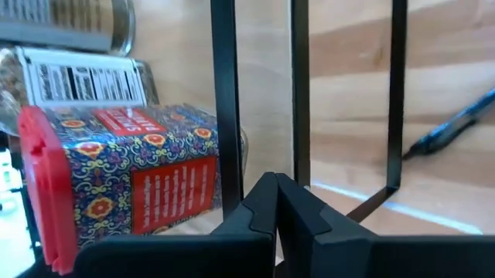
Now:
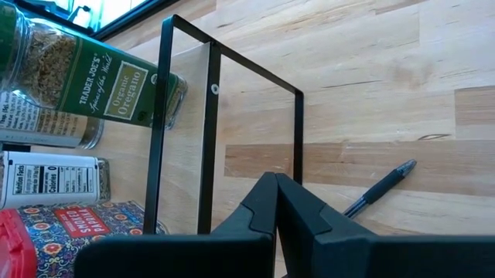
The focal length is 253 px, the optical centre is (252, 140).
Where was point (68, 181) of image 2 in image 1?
[105, 86]
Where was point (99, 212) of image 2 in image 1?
[149, 112]
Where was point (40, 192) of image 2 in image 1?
[75, 99]
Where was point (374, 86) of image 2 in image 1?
out of view
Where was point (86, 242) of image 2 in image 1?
[135, 143]
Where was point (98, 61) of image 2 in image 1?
out of view
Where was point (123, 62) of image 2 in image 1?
out of view
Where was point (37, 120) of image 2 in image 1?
[50, 8]
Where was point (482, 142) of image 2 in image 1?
out of view
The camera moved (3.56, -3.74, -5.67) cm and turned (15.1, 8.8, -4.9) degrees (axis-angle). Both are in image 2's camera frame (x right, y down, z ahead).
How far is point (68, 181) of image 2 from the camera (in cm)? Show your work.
In image 1: (105, 86)
Lens distortion: small
Corrected for the turn = (105, 86) rotated by (-15.1, -8.8, 4.9) degrees = (56, 136)
Parallax in y = 136 - 181 = -45 px
Pixels from centre = 136 - 140 = -4 px
Depth = (focal length * move down - pixels from centre * move ahead) / parallax = (253 * (-3.74) - (-4) * (-5.67)) / (-45) = (-946.22 - 22.68) / (-45) = -968.9 / (-45) = 21.5 cm
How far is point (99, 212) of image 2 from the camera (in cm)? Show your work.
In image 1: (149, 112)
Lens distortion: small
Corrected for the turn = (149, 112) rotated by (-15.1, -8.8, 4.9) degrees = (100, 168)
Parallax in y = 168 - 212 = -44 px
Pixels from centre = 168 - 140 = 28 px
Depth = (focal length * move down - pixels from centre * move ahead) / parallax = (253 * (-3.74) - 28 * (-5.67)) / (-44) = (-946.22 - (-158.76)) / (-44) = -787.46 / (-44) = 17.9 cm
